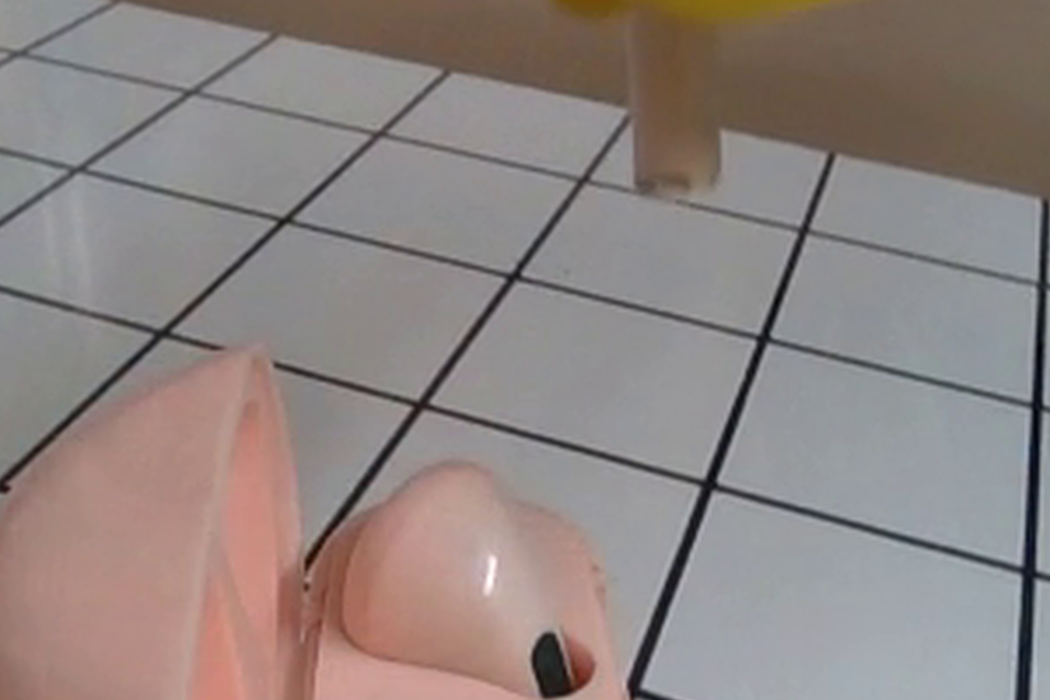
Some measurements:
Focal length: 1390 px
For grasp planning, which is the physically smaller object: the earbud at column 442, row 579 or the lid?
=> the earbud
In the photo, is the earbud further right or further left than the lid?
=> right
